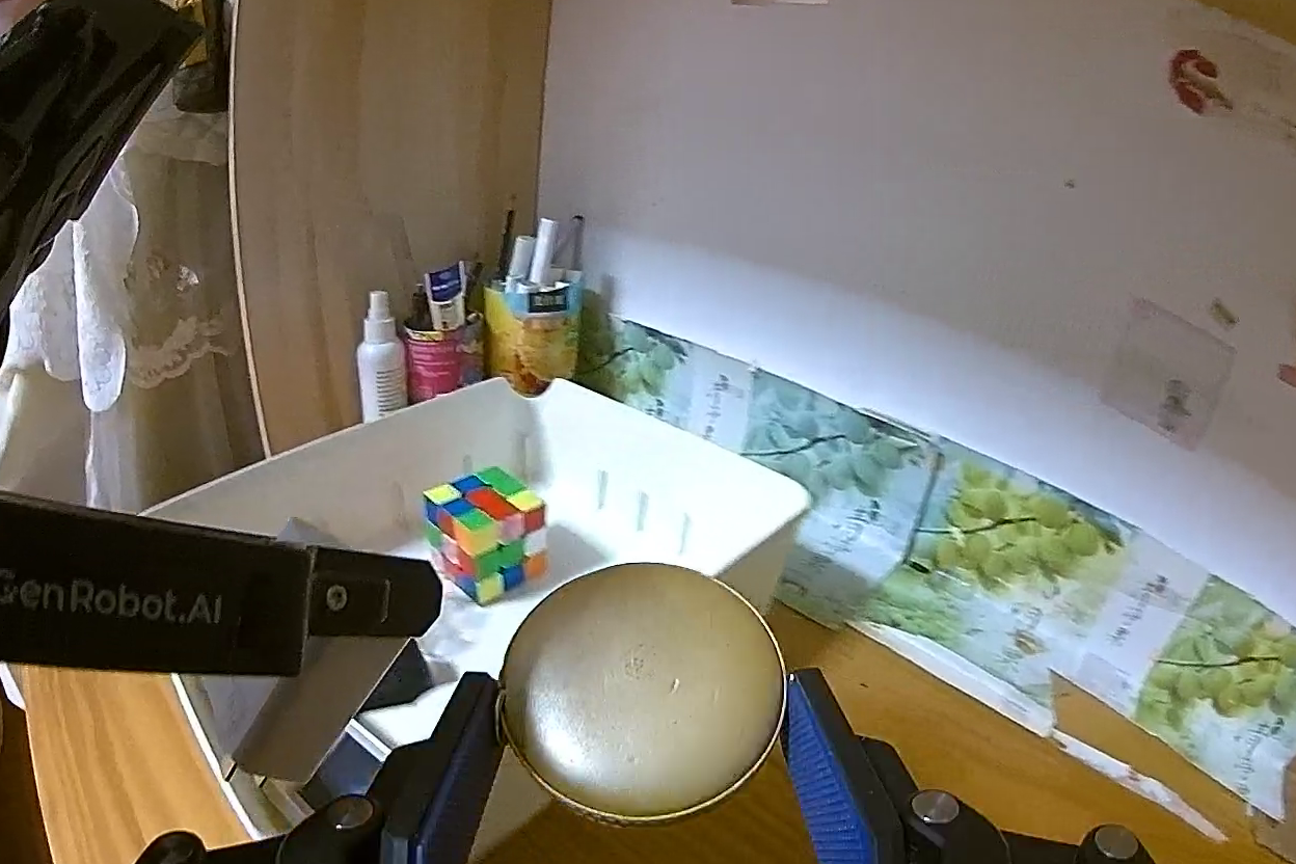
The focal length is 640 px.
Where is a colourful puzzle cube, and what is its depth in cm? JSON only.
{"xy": [487, 522], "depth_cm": 35.1}
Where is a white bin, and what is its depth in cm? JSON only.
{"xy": [631, 490], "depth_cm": 43.9}
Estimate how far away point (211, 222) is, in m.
0.40
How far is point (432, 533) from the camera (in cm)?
38.0
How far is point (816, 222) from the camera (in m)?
0.40
